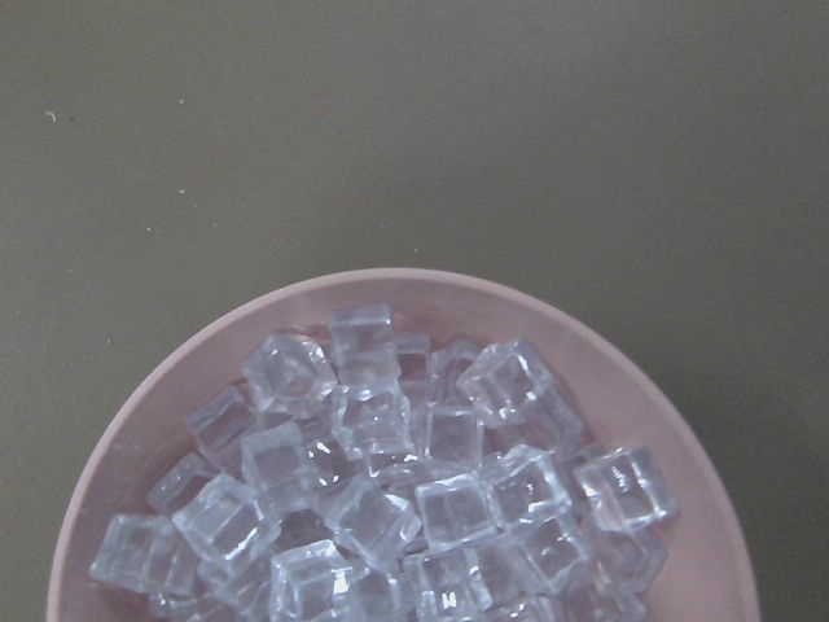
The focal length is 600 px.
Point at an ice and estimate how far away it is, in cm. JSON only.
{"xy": [623, 482], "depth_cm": 21.2}
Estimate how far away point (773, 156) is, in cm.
29.6
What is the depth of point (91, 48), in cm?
32.6
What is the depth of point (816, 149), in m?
0.295
